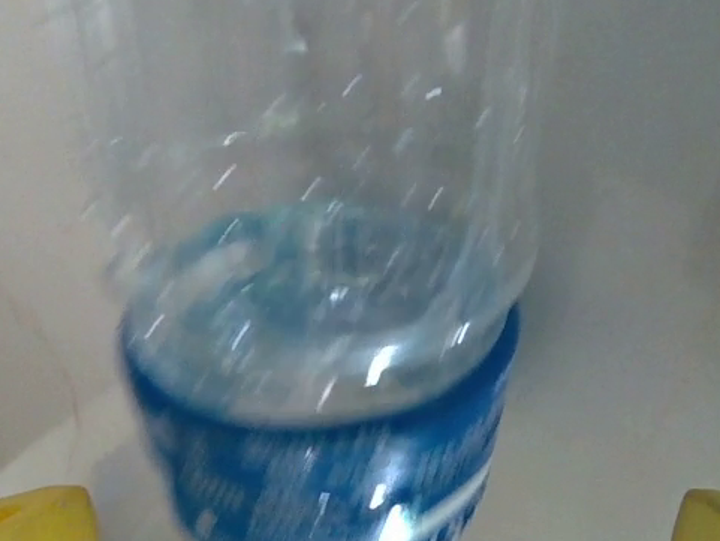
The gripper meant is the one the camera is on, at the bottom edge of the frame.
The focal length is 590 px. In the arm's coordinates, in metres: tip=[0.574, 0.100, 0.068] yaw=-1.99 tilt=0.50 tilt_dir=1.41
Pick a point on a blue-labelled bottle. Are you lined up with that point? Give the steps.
Blue-labelled bottle: pixel (312, 116)
Going straight down, the gripper lands at: (385, 517)
Gap right in the image ≈ -0.043 m
Gap up in the image ≈ 0.047 m
Image right, in the arm's axes = (cos(yaw), sin(yaw)) = (cos(-1.99), sin(-1.99)) = (-0.407, -0.913)
Image up, in the arm's axes = (-sin(yaw), cos(yaw)) = (0.913, -0.407)
Move = gap right × image right + gap up × image up = -0.043 × (-0.407, -0.913) + 0.047 × (0.913, -0.407) = (0.060, 0.020) m
Goal = tip + move = (0.574, 0.100) + (0.060, 0.020) = (0.634, 0.120) m
Distance to move = √(0.060² + 0.020²) = 0.063 m
Lined up (within 0.02 m)? 0.063 ≥ 0.02, so no
